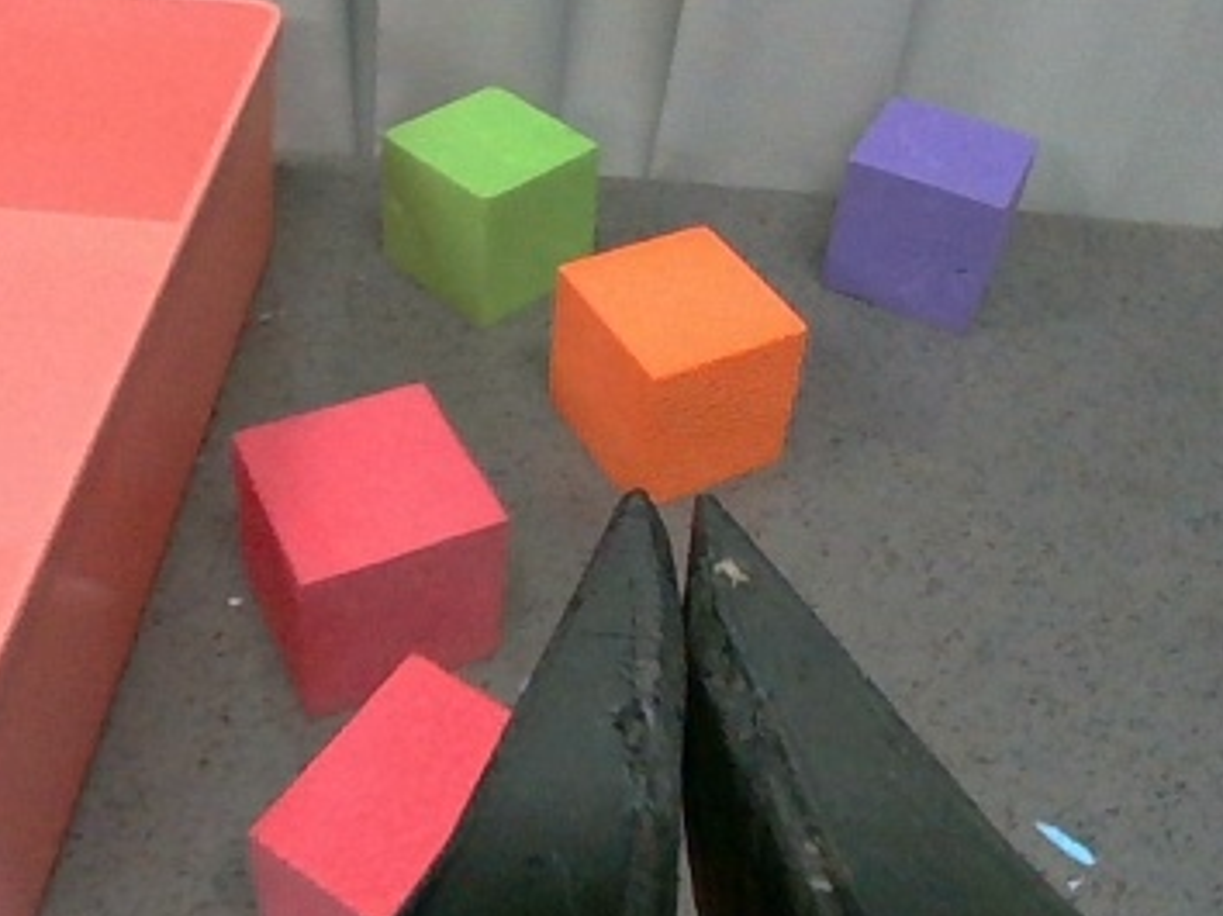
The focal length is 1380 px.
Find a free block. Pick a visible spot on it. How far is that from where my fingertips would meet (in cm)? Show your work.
Where the fingertips would meet: at (643, 584), depth ≈ 10.2 cm
Free block: at (675, 357), depth ≈ 42.8 cm
Ahead = object depth − fingertip depth = 42.8 − 10.2 = 32.6 cm
Right of the fingertips ≈ 3.8 cm
Down from the fingertips ≈ -0.1 cm
Straight-line distance = √(ahead² + right² + down²) = √(32.6² + 3.8² + (-0.1)²) = 32.8 cm
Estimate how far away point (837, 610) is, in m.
0.432
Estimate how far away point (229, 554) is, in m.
0.436
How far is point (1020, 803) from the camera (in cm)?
37.9
